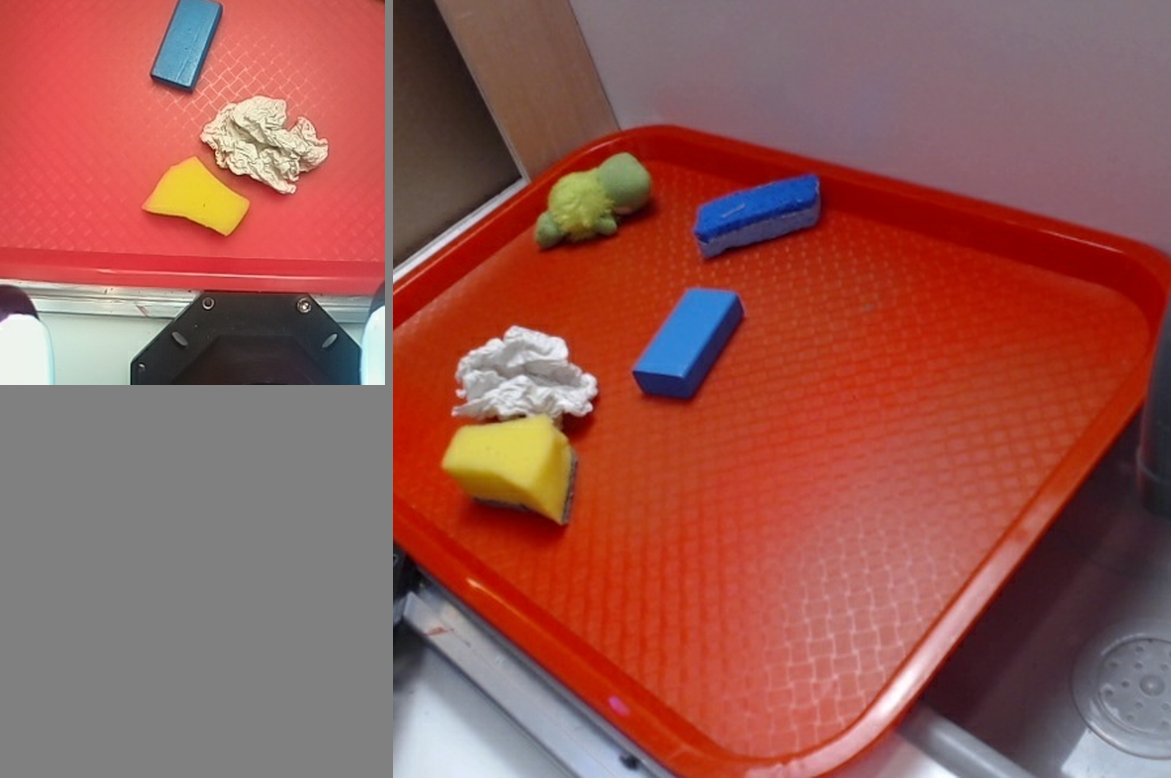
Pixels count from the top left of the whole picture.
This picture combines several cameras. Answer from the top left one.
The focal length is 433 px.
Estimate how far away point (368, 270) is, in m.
0.283
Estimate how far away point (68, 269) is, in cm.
28.3
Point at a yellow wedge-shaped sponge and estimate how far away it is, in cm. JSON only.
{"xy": [196, 198], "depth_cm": 28.8}
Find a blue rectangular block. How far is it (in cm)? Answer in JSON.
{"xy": [187, 38], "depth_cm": 29.8}
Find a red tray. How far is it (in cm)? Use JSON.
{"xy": [30, 101], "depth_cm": 30.8}
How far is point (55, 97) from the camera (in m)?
0.308
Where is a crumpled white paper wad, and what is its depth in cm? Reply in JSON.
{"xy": [264, 144], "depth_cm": 28.7}
